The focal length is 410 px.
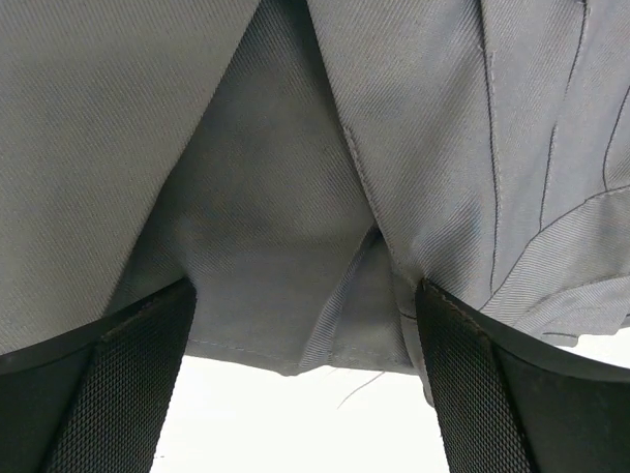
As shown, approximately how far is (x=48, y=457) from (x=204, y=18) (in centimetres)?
9.3

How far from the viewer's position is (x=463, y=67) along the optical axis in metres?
0.107

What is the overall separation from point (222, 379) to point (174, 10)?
0.142m

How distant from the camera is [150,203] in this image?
10.5cm

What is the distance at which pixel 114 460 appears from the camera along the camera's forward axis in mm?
92

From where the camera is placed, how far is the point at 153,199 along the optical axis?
10.5 centimetres

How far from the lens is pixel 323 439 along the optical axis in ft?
0.713

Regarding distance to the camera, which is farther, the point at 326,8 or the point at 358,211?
the point at 358,211

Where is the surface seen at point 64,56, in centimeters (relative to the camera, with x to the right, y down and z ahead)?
(-5.6, -4.0, 9.1)

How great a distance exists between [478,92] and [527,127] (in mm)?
25

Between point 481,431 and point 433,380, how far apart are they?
3.6 centimetres

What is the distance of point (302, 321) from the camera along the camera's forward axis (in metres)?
0.148

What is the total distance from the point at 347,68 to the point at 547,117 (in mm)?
71

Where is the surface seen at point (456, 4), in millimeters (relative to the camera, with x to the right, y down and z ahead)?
(35, -56, 98)

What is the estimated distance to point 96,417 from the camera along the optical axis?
0.280ft

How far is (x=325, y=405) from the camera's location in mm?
206

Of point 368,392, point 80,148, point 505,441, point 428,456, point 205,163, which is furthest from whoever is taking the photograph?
point 428,456

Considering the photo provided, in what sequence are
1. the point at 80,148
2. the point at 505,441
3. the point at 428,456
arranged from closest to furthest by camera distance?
the point at 505,441 < the point at 80,148 < the point at 428,456

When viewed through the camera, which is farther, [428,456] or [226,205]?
[428,456]

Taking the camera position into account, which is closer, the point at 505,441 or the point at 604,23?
the point at 505,441

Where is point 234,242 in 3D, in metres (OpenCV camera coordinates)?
(-0.026, 0.002, 0.130)

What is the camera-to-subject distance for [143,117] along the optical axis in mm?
97

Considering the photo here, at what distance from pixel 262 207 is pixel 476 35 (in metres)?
0.075
